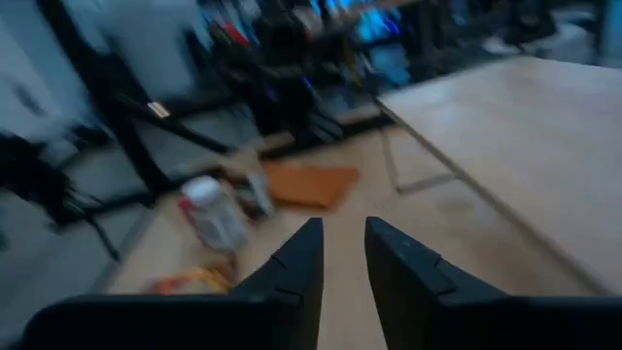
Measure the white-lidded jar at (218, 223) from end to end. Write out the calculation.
Actual size ≈ 11.6 cm
Endpoints: (198, 177), (231, 251)
Apparent size = √((231 − 198)² + (251 − 177)²) = 81 px
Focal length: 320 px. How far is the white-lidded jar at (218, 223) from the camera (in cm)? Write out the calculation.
Distance = focal length × actual size ÷ apparent size = 320 × 11.6 ÷ 81 = 45.8 cm
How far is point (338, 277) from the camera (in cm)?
36.0
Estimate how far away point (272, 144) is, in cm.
75.6
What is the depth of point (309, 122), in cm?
71.6
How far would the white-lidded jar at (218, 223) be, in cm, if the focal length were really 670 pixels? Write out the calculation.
Distance = focal length × actual size ÷ apparent size = 670 × 11.6 ÷ 81 = 96.0 cm
